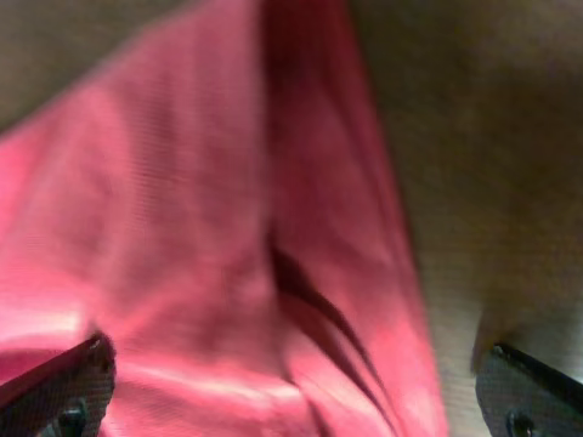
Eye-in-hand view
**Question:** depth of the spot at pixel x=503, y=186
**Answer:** Roughly 8.5 centimetres.

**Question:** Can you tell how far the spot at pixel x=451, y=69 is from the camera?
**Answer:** Around 8.3 centimetres.

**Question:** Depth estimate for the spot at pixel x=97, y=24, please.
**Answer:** Its depth is about 11.7 centimetres.

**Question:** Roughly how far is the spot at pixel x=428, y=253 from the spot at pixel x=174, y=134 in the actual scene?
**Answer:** They're about 7.8 centimetres apart.

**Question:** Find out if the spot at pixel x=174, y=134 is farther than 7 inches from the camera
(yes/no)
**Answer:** No

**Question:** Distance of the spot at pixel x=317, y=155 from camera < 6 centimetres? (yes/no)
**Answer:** No

